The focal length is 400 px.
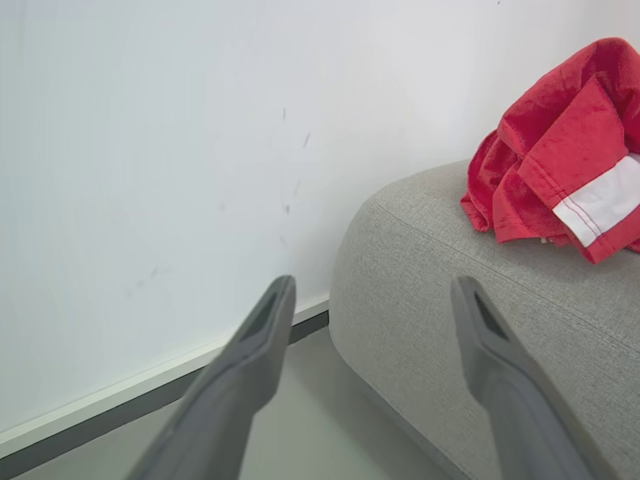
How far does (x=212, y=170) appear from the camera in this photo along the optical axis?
1.595ft

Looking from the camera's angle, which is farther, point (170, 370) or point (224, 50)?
point (170, 370)

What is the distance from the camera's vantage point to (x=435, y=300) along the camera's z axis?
37.3cm

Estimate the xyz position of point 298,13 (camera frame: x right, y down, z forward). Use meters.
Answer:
(-0.022, -0.255, 0.470)

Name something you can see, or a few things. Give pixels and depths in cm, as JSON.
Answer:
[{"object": "dark baseboard", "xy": [95, 420], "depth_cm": 51.4}, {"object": "clothing", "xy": [579, 160], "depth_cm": 29.9}]

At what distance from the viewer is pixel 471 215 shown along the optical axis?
378 mm

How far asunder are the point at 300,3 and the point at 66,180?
1.009 ft

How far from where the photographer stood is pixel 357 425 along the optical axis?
542mm

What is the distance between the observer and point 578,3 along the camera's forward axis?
0.803 metres

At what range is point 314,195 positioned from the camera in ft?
1.958

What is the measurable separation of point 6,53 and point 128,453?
445 mm

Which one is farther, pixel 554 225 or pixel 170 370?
pixel 170 370

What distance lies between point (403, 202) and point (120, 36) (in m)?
0.306

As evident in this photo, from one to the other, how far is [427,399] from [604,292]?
203 millimetres

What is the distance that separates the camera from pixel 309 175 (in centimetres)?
57.7

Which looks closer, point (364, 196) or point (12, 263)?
point (12, 263)

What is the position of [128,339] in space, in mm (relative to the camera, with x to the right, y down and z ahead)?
(-237, 125, 511)

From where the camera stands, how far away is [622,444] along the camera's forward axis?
0.820 ft
